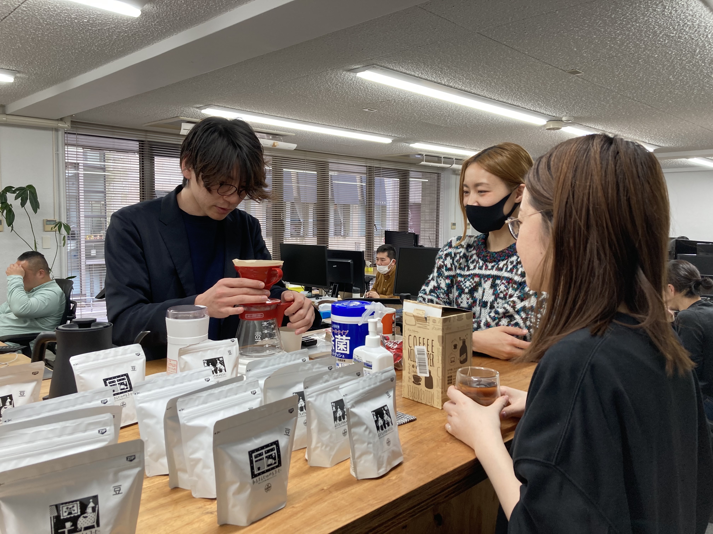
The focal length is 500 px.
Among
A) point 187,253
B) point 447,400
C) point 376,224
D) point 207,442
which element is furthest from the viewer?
point 376,224

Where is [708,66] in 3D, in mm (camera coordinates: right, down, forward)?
(2589, -1479, 3662)

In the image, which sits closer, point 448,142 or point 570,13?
point 570,13

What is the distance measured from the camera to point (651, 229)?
2.50ft

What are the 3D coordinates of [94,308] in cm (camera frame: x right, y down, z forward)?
(-316, 50, 600)

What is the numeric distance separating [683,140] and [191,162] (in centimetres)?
728

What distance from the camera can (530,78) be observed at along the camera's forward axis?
157 inches

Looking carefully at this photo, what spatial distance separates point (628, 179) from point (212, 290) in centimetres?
93

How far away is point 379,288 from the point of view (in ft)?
18.8

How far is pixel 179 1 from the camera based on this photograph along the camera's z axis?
2.70 meters

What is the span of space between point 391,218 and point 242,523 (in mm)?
8571

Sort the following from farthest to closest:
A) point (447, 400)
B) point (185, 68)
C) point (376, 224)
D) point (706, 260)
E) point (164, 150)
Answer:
point (376, 224)
point (164, 150)
point (706, 260)
point (185, 68)
point (447, 400)

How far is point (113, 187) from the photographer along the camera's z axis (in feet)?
19.4

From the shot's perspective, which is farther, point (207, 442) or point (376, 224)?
point (376, 224)

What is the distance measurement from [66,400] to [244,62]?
3.28m

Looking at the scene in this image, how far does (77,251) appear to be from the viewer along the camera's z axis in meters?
5.76

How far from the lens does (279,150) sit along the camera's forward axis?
710 centimetres

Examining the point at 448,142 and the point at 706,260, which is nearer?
the point at 706,260

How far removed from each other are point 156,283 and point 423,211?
835cm

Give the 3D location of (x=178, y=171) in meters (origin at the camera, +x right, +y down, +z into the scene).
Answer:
(-2.30, -1.24, 6.45)

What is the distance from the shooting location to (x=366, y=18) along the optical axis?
2604 mm

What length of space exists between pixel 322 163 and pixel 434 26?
16.9ft

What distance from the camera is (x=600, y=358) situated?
691 mm
